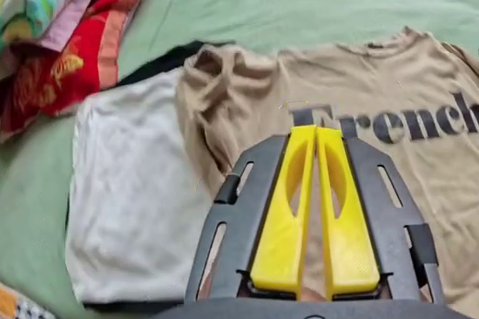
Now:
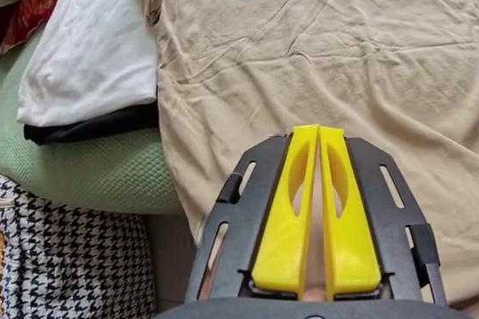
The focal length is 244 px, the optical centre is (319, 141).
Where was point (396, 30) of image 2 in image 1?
[446, 194]
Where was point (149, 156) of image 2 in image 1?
out of view
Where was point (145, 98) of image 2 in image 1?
hidden
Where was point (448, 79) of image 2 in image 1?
out of view
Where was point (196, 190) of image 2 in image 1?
out of view
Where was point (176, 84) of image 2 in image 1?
hidden
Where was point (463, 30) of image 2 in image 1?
out of view
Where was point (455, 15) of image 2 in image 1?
out of view
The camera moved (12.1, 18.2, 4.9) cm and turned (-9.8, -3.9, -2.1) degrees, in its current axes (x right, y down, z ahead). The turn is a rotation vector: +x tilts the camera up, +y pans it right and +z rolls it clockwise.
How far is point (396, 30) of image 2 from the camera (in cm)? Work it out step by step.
In image 1: (446, 194)
Lens distortion: too large to triangulate
Estimated depth ≈ 29.7 cm
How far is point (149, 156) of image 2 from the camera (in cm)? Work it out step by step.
In image 1: out of view, so can't triangulate
Estimated depth ≈ 26.4 cm
